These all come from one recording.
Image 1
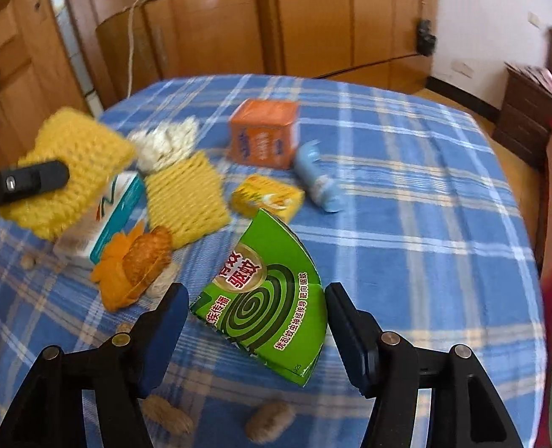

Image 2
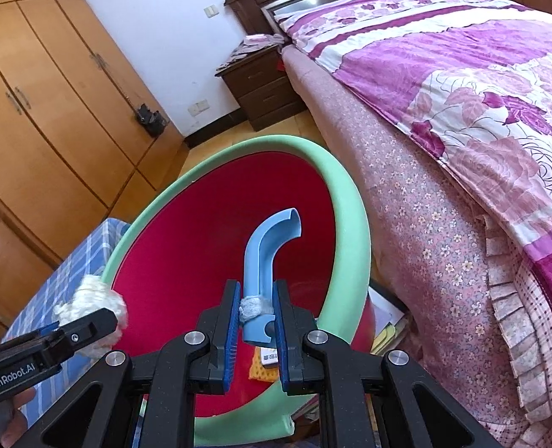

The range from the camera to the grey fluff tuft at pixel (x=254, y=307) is 10 cm.
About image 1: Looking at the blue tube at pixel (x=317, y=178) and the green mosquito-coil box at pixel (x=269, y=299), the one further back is the blue tube.
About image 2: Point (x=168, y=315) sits 26 cm from the camera.
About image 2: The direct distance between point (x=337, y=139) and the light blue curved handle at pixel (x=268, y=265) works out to 49 cm.
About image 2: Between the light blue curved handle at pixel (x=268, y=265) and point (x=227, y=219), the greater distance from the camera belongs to point (x=227, y=219).
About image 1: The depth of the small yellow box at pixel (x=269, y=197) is 17 cm.
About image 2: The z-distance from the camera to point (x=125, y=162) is 132 cm.
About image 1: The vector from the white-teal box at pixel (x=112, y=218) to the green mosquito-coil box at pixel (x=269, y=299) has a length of 14 cm.
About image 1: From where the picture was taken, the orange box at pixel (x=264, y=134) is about 19 cm away.
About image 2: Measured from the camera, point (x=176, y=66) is 167 cm away.
